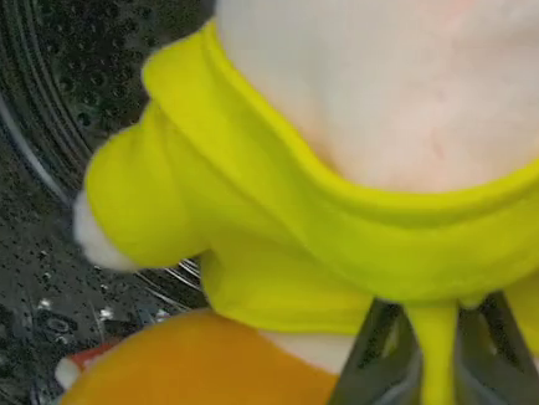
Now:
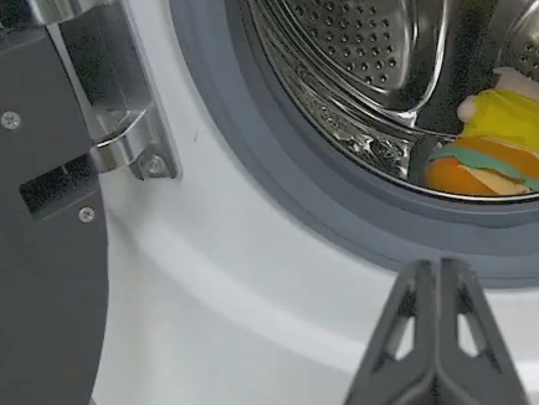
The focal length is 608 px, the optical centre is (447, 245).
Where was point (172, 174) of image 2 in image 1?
out of view
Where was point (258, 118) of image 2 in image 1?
out of view
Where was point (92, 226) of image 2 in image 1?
out of view
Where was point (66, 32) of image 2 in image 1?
out of view
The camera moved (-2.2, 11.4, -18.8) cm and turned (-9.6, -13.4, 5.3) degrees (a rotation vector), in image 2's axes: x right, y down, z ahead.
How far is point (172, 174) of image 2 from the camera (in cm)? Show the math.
In image 1: out of view, so can't triangulate
Depth ~ 34.8 cm
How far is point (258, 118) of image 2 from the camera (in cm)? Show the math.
In image 1: out of view, so can't triangulate
Depth ~ 32.9 cm
